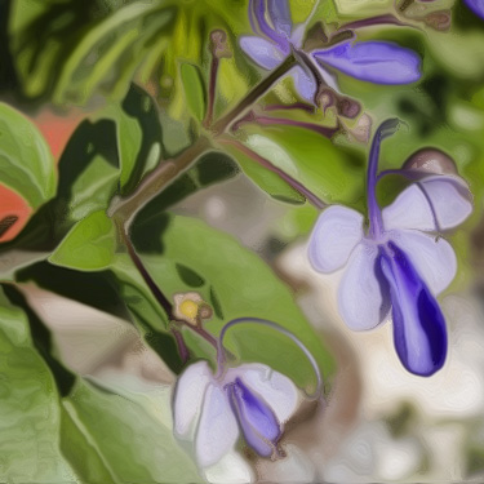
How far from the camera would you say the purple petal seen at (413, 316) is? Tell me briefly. Looks like 18.6 cm.
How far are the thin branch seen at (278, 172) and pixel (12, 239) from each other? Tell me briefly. Roughly 4.7 cm in a straight line.
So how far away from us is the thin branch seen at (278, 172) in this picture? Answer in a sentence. The thin branch seen at (278, 172) sits about 19.1 cm away.
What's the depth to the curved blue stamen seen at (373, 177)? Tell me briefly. Roughly 18.8 cm.
